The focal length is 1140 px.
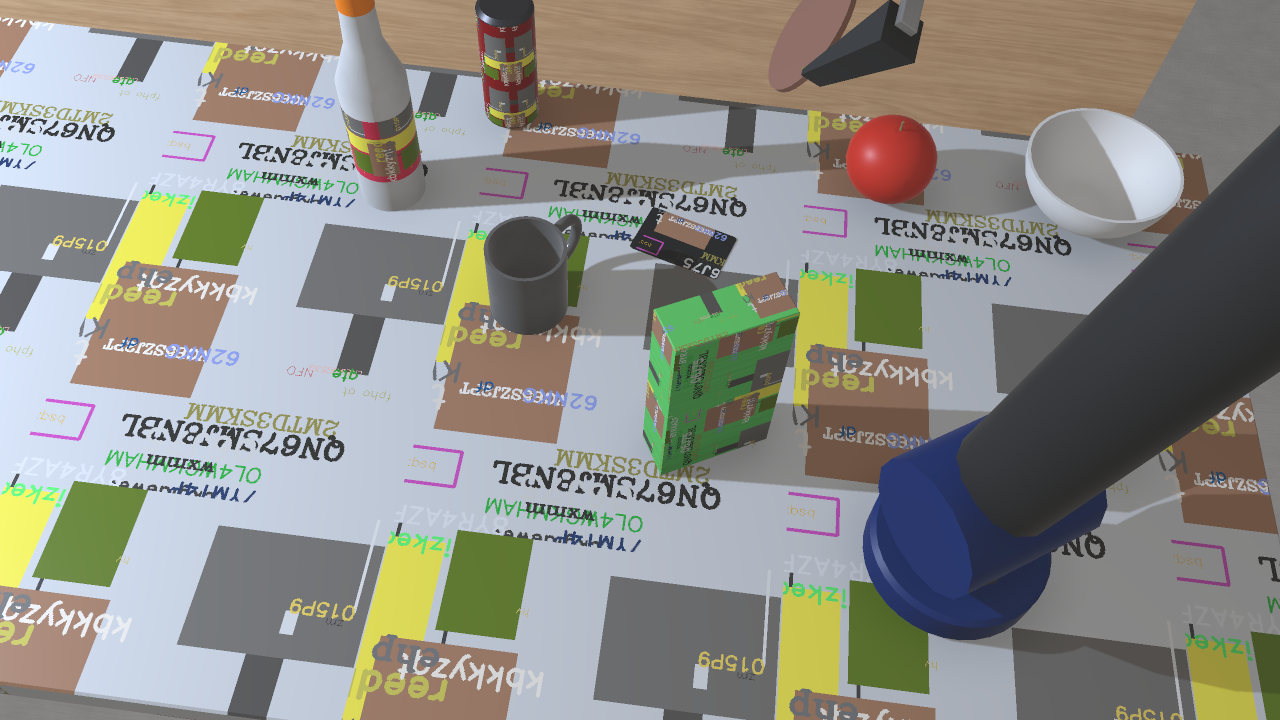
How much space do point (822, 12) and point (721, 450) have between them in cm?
34.9

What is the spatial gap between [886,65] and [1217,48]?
2098 millimetres

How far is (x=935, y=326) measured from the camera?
101.5 cm

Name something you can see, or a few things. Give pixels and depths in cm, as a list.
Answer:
- mug (530, 258): 100.9 cm
- bowl (1101, 173): 111.2 cm

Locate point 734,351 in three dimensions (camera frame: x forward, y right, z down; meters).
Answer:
(0.803, 0.066, -0.006)

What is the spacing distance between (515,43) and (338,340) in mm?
311

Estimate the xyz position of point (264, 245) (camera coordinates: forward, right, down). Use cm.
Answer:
(103.4, -34.0, -10.4)

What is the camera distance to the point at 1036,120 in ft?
4.57

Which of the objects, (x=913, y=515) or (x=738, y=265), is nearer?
(x=913, y=515)

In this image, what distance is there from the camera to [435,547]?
2.891ft

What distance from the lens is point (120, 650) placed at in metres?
0.83

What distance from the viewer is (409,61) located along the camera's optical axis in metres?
1.44

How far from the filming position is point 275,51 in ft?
3.84

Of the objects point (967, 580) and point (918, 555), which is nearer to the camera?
point (967, 580)

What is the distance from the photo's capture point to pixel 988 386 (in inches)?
38.69

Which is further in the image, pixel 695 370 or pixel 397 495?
pixel 397 495

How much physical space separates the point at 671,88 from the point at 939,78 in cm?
32.3

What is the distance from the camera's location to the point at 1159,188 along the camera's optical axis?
3.517 ft
